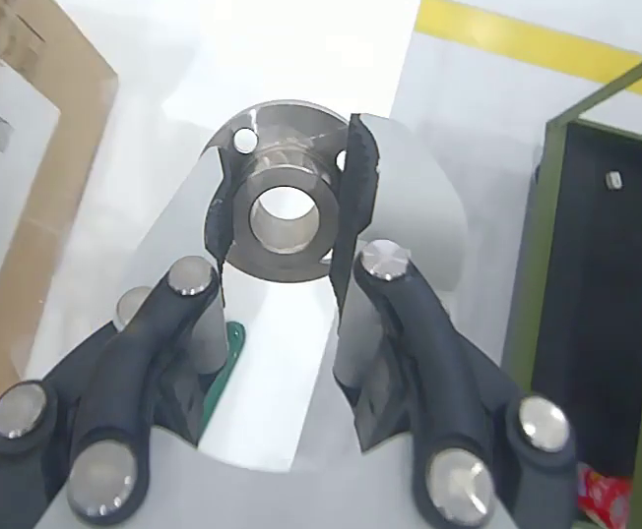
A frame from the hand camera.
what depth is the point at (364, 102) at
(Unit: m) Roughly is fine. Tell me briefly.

Estimated at 0.34 m.

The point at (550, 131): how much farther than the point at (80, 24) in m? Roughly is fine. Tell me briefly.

by 0.51 m

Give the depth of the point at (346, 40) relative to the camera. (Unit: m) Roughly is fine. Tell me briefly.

Looks like 0.34 m.

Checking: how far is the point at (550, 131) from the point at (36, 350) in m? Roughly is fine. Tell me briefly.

roughly 0.86 m

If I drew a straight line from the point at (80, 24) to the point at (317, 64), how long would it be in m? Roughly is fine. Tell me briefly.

Roughly 0.19 m.

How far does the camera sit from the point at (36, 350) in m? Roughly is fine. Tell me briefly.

Estimated at 0.33 m.

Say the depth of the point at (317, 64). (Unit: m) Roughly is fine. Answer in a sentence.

The point at (317, 64) sits about 0.34 m away.

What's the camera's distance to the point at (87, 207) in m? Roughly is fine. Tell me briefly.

Around 0.33 m.

